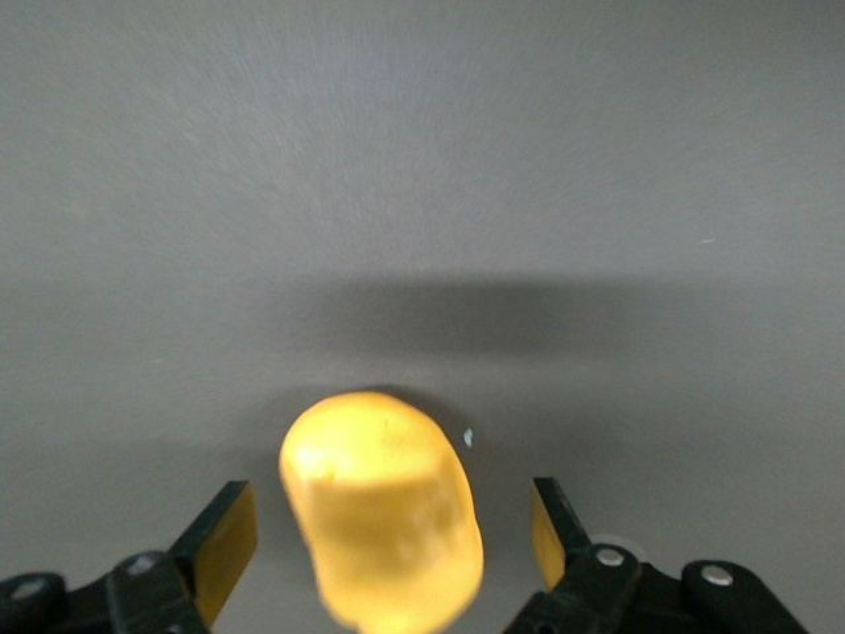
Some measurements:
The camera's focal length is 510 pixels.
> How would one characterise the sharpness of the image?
Somewhat soft, with visible grain
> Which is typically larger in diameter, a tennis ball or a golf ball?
A tennis ball
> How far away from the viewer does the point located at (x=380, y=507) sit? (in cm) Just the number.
17
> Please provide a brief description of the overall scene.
A smooth, rounded yellow object rests on a plain grey surface near the bottom of the view. Two black gripper fingers with yellow inner pads are positioned on either side of it. Soft shadows fall across the surface, and a few tiny specks are visible.
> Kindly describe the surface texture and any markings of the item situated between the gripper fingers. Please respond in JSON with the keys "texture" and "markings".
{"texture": "smooth and slightly glossy", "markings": "no printed pattern; only bright highlights and a darker shaded area"}
